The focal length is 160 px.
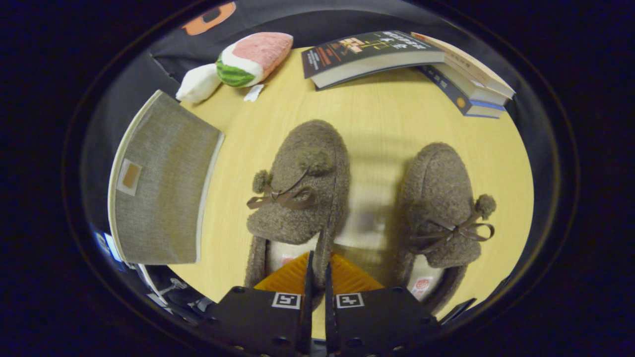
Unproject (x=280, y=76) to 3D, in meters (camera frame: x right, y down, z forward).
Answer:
(-0.098, -0.283, 0.285)

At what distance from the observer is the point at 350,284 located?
0.268 feet

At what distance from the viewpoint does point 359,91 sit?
0.226 metres

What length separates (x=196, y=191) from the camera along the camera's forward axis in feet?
0.659

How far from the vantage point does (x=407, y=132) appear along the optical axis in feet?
0.620

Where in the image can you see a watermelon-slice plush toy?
(253, 57)

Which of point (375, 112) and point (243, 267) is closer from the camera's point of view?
point (243, 267)

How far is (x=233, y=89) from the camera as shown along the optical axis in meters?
0.309

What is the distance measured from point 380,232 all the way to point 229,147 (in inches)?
10.69

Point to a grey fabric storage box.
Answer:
(158, 183)

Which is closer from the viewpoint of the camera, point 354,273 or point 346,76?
point 354,273

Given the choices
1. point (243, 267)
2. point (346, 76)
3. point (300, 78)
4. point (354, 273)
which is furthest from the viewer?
point (300, 78)

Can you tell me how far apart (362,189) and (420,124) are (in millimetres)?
147

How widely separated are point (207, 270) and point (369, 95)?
44.7cm

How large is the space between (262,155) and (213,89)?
1.126 feet

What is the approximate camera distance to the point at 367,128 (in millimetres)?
201

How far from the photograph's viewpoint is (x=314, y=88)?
0.807 ft

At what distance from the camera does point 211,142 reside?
0.221m

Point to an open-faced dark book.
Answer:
[371,54]

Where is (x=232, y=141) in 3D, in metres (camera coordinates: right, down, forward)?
(-0.156, -0.081, 0.241)

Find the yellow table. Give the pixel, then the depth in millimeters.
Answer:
(377,124), 201 millimeters
